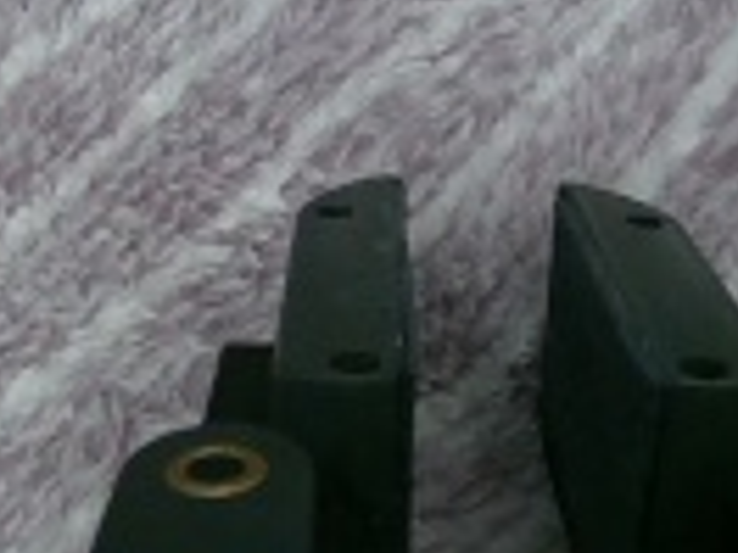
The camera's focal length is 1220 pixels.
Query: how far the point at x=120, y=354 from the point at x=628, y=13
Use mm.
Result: 60 mm
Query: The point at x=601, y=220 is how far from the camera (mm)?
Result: 91 mm
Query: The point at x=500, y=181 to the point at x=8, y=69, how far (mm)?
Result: 56 mm
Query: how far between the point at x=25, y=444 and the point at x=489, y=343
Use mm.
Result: 39 mm
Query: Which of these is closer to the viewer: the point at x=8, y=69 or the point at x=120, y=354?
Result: The point at x=120, y=354
